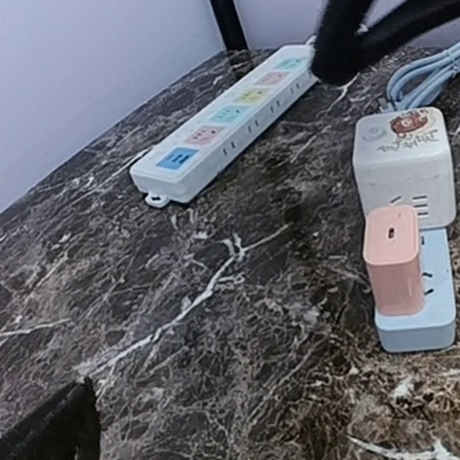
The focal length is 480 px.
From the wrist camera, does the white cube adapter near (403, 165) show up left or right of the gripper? Right
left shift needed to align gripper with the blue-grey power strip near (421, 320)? No
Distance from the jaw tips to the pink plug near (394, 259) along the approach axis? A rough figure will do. Around 5 inches
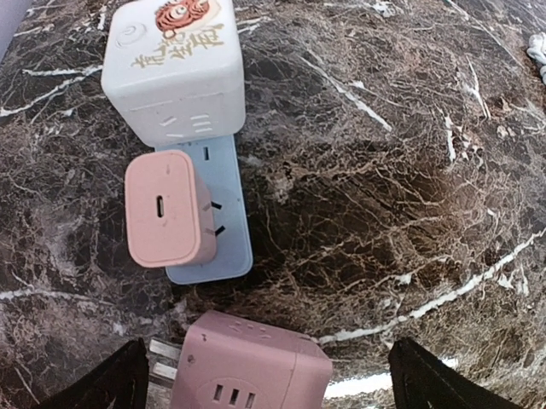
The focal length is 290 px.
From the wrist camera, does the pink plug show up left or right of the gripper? Left
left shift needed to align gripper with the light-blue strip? Yes
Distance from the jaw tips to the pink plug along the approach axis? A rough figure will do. Around 1 inch
